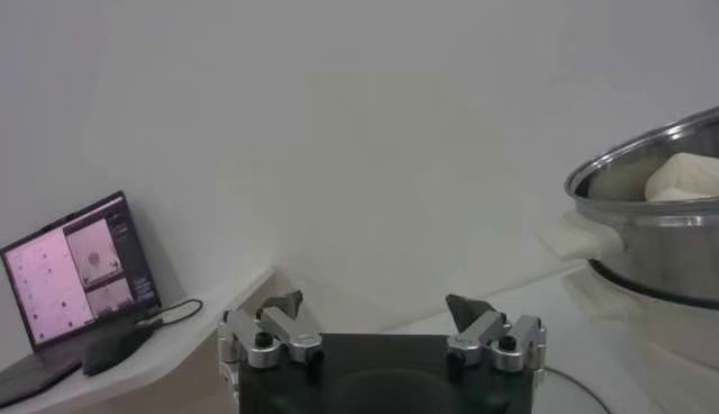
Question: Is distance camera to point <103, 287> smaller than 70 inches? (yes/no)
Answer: yes

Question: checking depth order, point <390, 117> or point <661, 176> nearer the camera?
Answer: point <661, 176>

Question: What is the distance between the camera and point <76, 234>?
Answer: 31.3 inches

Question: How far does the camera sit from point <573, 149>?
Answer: 23.7 inches

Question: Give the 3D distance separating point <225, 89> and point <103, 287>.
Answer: 19.5 inches

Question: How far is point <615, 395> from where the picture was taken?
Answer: 15.0 inches

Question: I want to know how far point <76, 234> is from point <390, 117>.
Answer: 28.2 inches

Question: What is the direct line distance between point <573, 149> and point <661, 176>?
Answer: 9.3 inches

